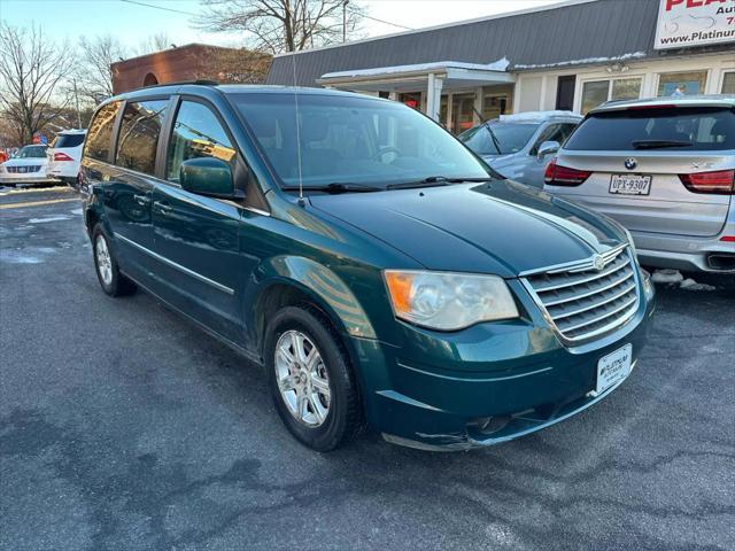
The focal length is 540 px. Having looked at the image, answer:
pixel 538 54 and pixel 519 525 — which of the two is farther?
pixel 538 54

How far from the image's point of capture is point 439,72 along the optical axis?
44.9 ft

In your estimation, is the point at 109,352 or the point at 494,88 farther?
the point at 494,88

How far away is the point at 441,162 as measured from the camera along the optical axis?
3.54 m

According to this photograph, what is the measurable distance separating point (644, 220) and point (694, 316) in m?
0.90

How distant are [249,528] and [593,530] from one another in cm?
136

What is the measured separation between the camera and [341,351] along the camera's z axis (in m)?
2.36

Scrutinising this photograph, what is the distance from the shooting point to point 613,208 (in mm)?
4754

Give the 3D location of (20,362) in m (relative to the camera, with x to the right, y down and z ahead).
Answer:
(-2.41, 0.60, 3.78)

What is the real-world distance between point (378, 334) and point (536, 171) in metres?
6.33

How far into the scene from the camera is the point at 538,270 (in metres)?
2.23

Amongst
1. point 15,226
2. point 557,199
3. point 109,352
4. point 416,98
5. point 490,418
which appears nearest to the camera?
point 490,418

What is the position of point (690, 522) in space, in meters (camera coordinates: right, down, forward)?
(1.30, 0.99, 2.19)

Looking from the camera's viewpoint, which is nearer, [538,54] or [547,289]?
[547,289]

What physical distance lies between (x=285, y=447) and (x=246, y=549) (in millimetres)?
689

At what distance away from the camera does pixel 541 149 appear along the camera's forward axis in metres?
5.81

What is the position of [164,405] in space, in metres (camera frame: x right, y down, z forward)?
(-1.18, 0.76, 3.16)

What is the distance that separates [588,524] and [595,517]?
0.06m

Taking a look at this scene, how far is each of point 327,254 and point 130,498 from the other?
1.36 meters

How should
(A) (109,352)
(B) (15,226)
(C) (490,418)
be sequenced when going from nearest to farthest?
(C) (490,418)
(A) (109,352)
(B) (15,226)

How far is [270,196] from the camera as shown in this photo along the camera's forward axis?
2.72m

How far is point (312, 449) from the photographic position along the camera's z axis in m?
2.64

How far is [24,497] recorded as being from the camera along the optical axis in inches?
93.0
